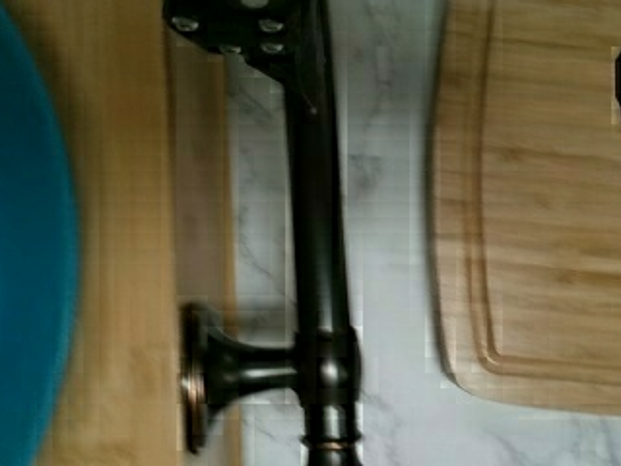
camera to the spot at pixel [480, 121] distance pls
~30.7 centimetres

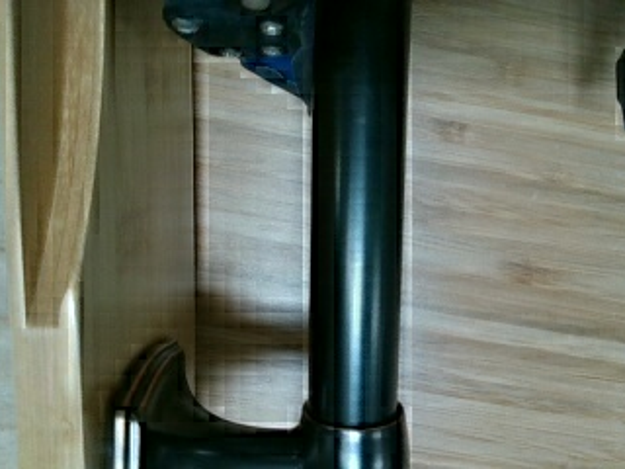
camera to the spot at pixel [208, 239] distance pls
~20.9 centimetres

